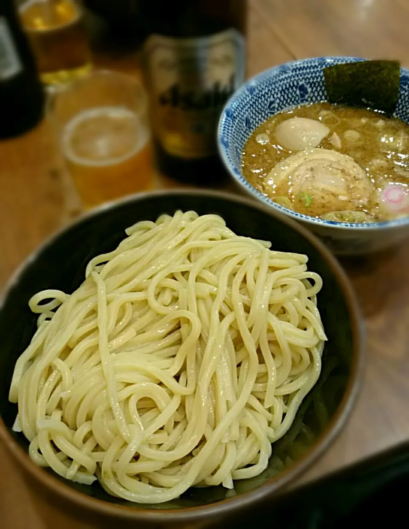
1. I'd like to know which is nearer the camera: the glass of beer @ (103,135) or the nori seaweed sheet @ (364,85).
nori seaweed sheet
2. Can you tell me whether the asahi label @ (191,88) or the sliced pork chashu @ (320,181) is closer to the camera?
sliced pork chashu
3. What's the camera depth reading for the point at (165,86), in cm? No need to be exact. Just the number.
53
